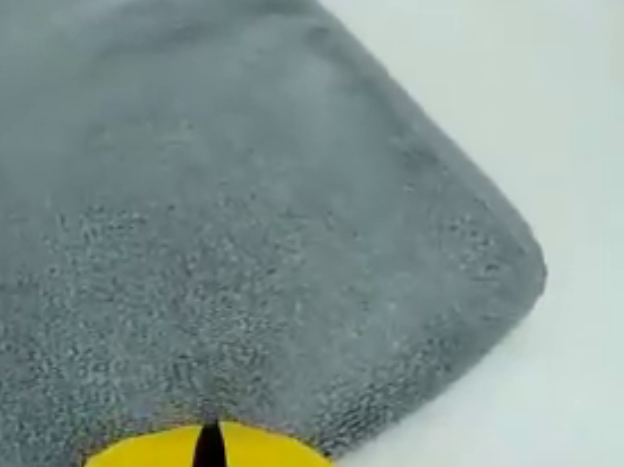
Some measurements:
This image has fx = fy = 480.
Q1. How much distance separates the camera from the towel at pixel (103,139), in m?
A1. 0.149 meters

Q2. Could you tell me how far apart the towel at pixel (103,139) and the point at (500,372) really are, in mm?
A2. 156 millimeters

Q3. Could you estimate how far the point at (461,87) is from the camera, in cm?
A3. 21.2 centimeters

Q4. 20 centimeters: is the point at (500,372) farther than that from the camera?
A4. no

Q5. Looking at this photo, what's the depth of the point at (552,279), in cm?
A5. 17.1 centimeters

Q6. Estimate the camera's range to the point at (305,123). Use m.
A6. 0.171 meters

